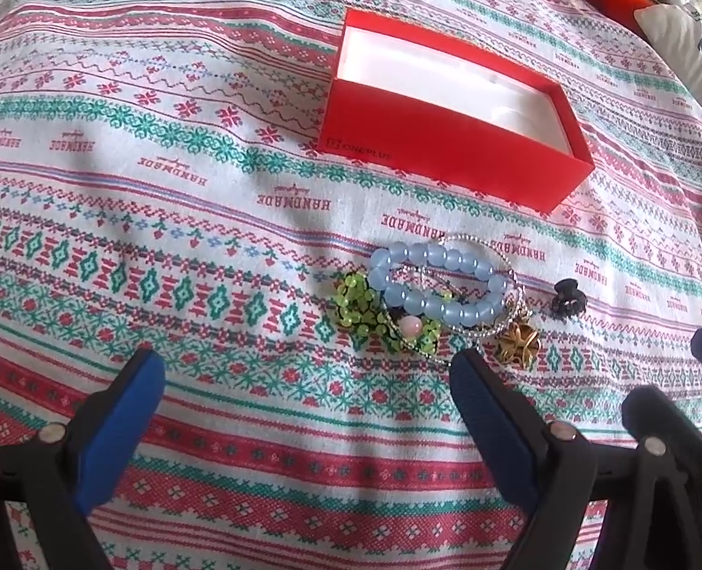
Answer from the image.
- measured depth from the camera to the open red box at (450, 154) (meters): 0.213
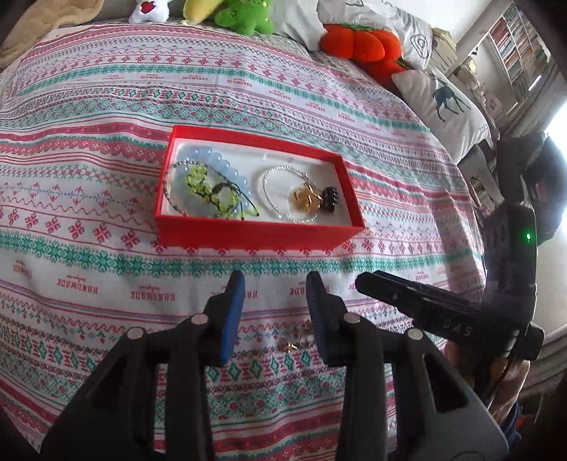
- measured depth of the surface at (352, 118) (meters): 0.375
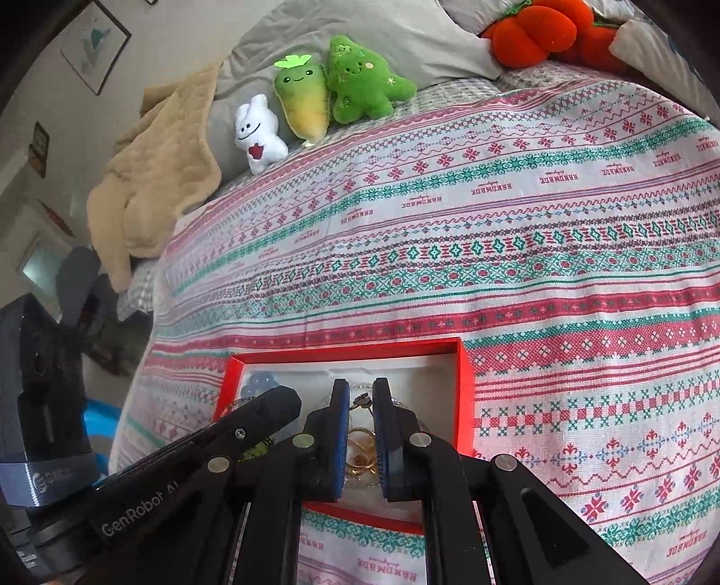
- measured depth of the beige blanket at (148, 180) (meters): 0.649
